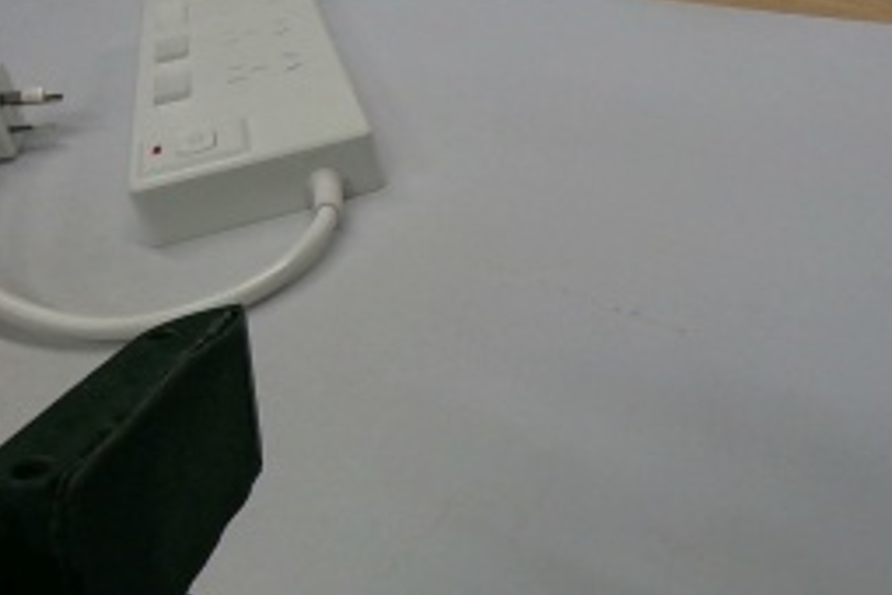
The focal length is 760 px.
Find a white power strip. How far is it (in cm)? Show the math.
Pixel: (250, 120)
Edge pixels: (135, 125), (345, 71)
Size in the image = √((345 − 135)² + (125 − 71)²) = 217 px
Actual size ≈ 8.3 cm
Depth = focal length × actual size / size in the image = 760 × 8.3 / 217 = 29.1 cm
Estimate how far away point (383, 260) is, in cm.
25.3
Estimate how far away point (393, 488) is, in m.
0.184
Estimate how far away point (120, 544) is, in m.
0.066
